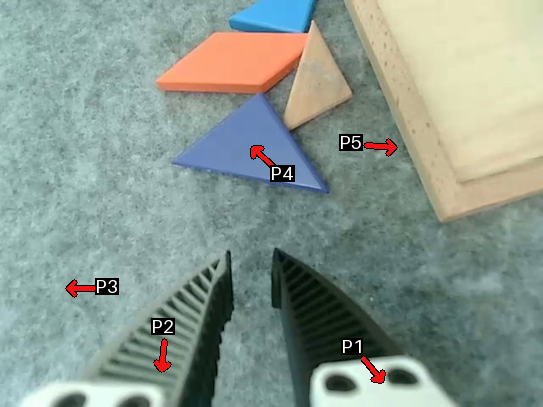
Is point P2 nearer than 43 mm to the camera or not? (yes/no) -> No
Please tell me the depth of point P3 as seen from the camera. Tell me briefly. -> About 165 mm.
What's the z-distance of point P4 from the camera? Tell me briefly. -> The depth is 155 mm.
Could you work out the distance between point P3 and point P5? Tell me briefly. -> I get 149 mm.
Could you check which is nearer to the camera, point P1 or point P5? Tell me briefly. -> The closer one is point P1.
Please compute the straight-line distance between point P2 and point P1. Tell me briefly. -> About 44 mm.
